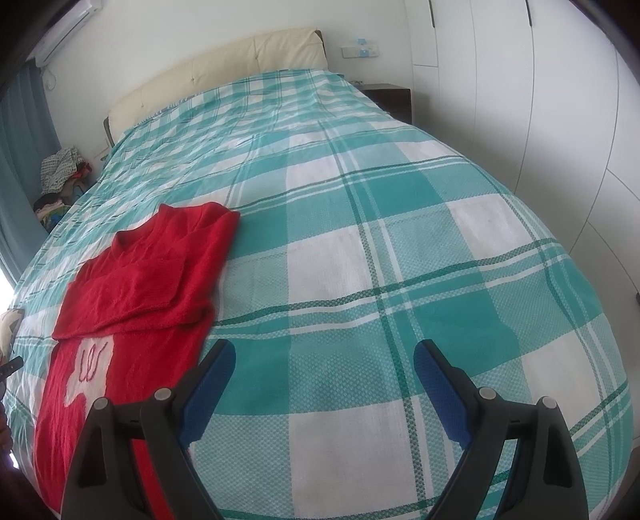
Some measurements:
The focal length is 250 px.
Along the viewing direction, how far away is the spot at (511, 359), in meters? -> 0.129 meters
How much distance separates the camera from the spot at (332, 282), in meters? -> 0.212 meters
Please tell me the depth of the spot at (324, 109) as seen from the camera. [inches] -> 26.3 inches
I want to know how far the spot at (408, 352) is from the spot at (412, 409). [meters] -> 0.040 meters
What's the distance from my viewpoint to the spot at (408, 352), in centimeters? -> 15.6 centimeters
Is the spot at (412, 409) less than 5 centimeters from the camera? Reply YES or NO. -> NO
